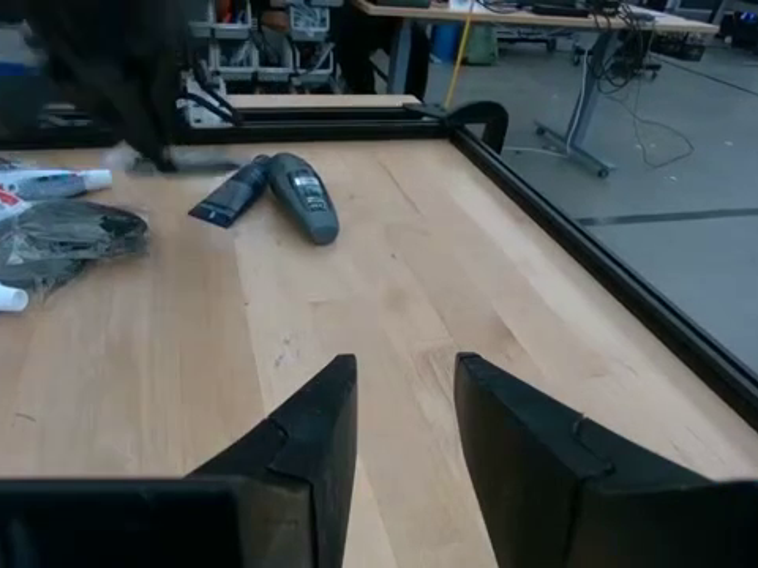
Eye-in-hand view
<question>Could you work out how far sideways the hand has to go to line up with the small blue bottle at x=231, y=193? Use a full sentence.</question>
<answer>In the left-right direction, the small blue bottle at x=231, y=193 is displaced from the claw by 129mm left.</answer>
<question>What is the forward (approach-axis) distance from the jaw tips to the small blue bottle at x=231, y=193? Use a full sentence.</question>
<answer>The axial distance from the jaws to the small blue bottle at x=231, y=193 is 386mm.</answer>
